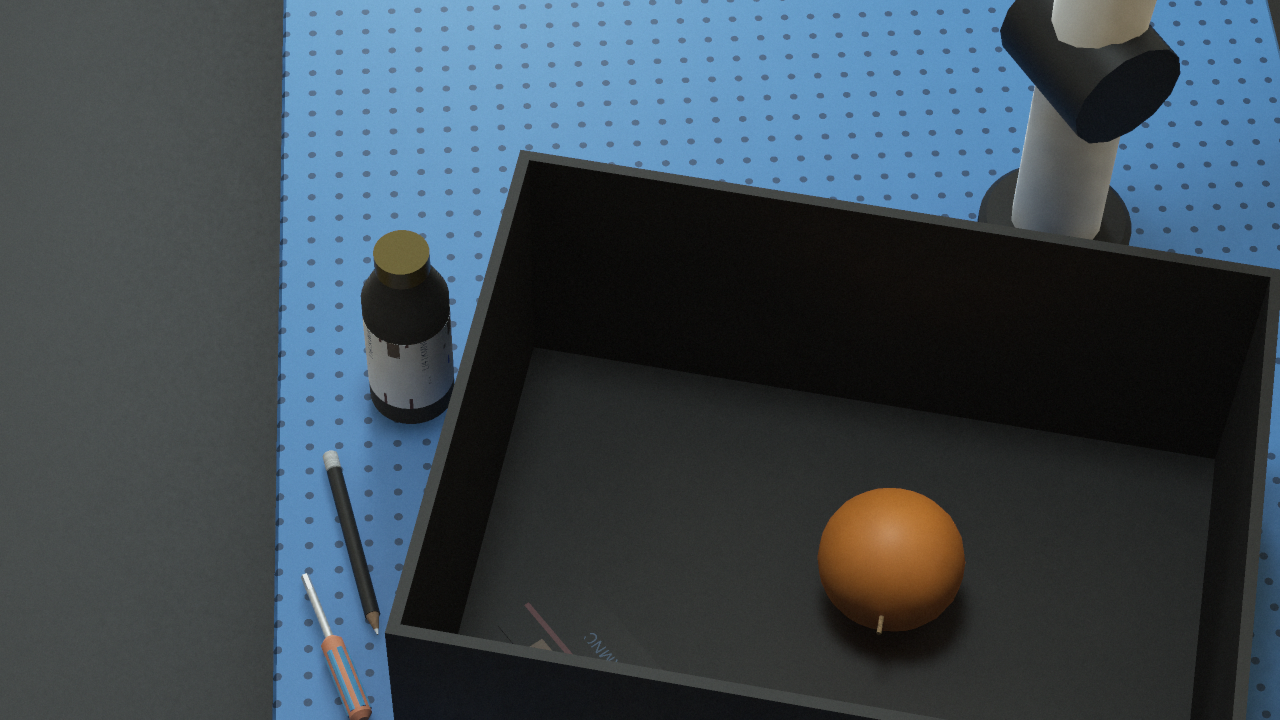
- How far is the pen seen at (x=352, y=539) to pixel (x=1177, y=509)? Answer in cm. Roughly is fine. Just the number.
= 45
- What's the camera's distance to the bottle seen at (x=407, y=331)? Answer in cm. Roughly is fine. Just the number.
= 161
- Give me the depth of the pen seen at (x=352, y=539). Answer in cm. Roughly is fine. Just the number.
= 162
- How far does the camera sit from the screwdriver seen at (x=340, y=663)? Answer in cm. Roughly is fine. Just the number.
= 157
